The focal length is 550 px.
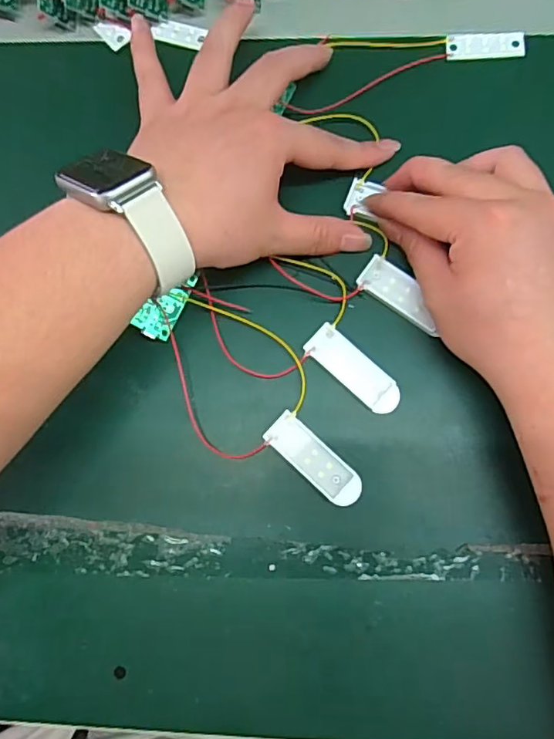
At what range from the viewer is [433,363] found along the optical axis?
302mm

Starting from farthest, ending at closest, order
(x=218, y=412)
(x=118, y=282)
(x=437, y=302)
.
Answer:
1. (x=218, y=412)
2. (x=437, y=302)
3. (x=118, y=282)

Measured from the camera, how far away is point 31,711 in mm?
284

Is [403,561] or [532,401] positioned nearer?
[532,401]

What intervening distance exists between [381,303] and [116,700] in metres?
0.25

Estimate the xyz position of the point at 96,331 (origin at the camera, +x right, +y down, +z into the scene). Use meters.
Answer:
(-0.078, -0.017, 0.238)

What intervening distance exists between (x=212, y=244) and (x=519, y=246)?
0.14 metres

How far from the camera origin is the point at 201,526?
0.970 ft

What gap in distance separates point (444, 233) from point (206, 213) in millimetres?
113

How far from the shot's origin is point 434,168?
11.25 inches

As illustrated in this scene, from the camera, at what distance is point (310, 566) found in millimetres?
288

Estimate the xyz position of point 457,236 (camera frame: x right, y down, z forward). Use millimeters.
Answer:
(83, -62, 254)

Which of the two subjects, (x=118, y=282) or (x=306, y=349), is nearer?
(x=118, y=282)

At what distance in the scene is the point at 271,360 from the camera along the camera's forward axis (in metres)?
0.31

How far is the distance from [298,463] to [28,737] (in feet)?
0.79

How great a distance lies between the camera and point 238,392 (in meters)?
0.30

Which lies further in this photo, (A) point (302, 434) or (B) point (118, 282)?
(A) point (302, 434)

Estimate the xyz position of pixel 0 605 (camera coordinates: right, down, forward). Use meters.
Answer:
(-0.147, 0.126, 0.294)

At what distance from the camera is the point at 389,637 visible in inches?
11.14

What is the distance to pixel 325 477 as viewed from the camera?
29.2 cm

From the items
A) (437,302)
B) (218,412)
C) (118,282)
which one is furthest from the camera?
(218,412)

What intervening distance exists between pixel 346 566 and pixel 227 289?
16.3 cm

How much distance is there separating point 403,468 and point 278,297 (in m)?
0.12
